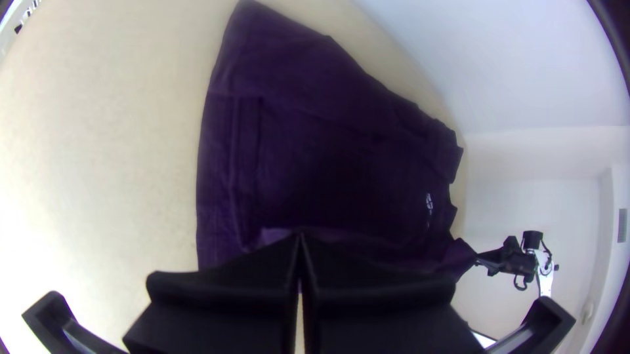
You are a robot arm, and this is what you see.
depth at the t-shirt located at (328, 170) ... 26.4 cm
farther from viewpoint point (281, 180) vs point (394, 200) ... Point (394, 200)
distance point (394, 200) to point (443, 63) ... 59.3 cm
